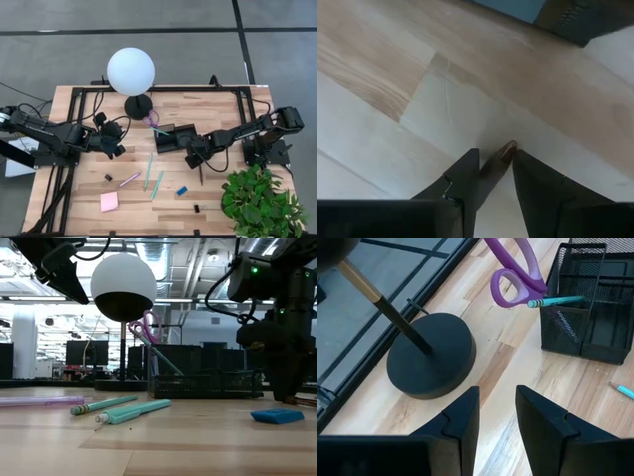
find the forward offset of the teal pen seen at 557,301 from the fingertips along the tool axis
[cm] Just the number.
14.3
sideways offset the teal pen seen at 557,301 vs gripper
[cm] Just the number. Use signs: + is right.
7.3
How much should the hand move up or down, in its own frame, to line up with the teal pen seen at 557,301 in cm? Just the number. Use signs: + is up.
3.6
